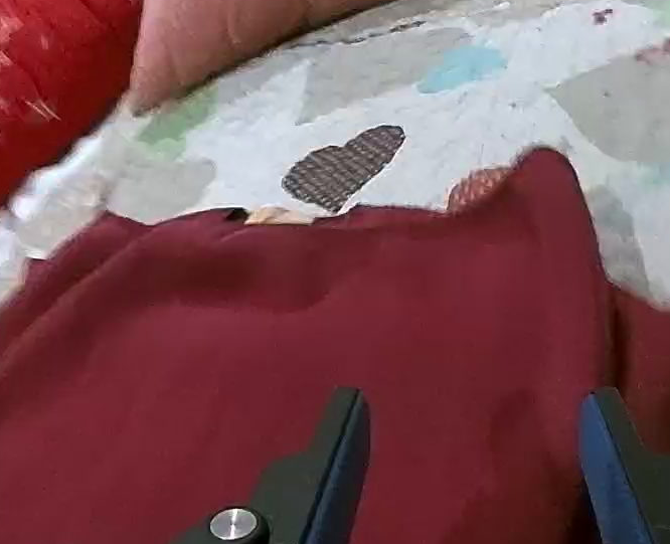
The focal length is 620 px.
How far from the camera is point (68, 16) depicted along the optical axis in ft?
2.023

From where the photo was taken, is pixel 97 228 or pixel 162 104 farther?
pixel 162 104

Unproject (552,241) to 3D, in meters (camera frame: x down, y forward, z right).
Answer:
(-0.011, 0.215, 0.079)

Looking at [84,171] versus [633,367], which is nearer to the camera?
[633,367]

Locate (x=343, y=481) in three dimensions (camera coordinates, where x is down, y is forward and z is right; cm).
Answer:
(3.4, 9.7, 0.0)

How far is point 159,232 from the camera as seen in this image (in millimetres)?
330

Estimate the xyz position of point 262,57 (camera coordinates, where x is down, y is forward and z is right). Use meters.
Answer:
(-0.178, 0.502, -0.067)

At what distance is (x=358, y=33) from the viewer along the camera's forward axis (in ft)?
1.521

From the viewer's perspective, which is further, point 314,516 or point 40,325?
point 40,325

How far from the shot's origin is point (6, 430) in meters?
0.296

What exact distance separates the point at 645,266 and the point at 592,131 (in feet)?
0.311

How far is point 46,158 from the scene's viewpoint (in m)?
0.608

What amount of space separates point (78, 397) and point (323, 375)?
0.140m

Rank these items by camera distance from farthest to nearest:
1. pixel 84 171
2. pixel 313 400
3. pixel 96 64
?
pixel 96 64 → pixel 84 171 → pixel 313 400

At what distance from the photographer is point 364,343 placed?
23.0 centimetres

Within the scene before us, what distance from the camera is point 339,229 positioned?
28.7cm

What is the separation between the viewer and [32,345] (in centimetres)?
32.2

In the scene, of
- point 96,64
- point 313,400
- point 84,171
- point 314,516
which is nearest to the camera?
point 314,516

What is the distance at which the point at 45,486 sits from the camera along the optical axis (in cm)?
25.4

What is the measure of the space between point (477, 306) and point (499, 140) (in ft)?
0.433

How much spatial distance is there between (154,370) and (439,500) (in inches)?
6.01

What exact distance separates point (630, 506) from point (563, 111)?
0.271 m

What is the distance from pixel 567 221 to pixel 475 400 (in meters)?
0.076
